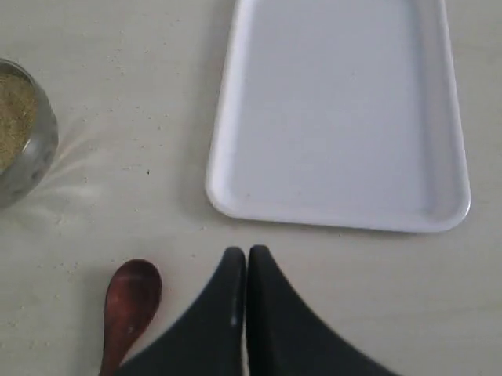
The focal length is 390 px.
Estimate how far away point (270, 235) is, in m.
0.30
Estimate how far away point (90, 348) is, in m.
0.28
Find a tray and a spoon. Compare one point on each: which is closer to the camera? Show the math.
Tray: pixel (345, 110), depth ≈ 35.0 cm
Spoon: pixel (129, 301), depth ≈ 27.0 cm
Comparison: 27.0 < 35.0
Answer: spoon
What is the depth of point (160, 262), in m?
0.30
